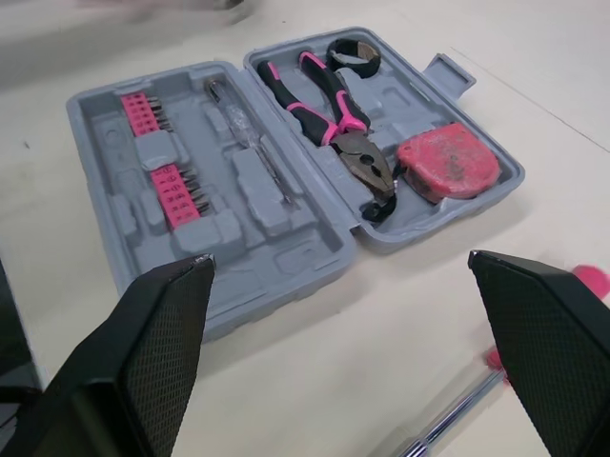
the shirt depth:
Shirt not found
red tape measure visible:
Yes
